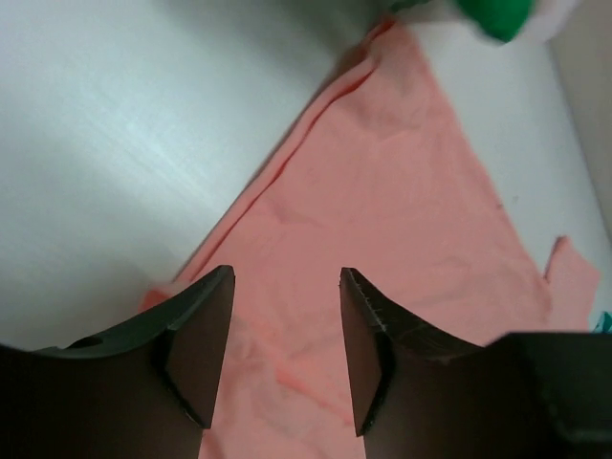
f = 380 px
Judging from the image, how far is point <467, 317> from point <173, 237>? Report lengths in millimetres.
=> 310mm
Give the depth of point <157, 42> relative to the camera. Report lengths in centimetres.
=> 18.7cm
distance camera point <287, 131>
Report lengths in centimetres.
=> 23.6cm
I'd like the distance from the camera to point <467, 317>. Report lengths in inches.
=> 15.0in
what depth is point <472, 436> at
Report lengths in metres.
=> 0.043m
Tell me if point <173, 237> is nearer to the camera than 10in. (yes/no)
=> Yes
